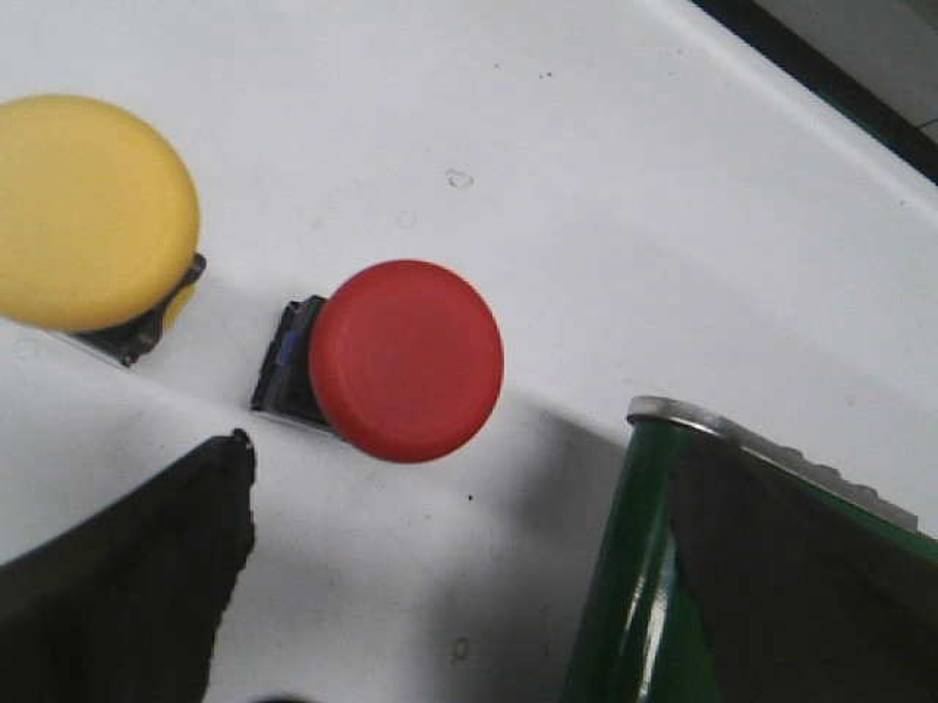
Compared with the yellow button at (98, 204), which side edge of the frame is the red button at (405, 344) closer to, left or right?
Options: right | left
-> right
Suppose a hand passes sideways just in front of the lens, blocking the red button at (405, 344) earlier than the yellow button at (98, 204). From which side, left or right, did it enter?
Options: left | right
-> right
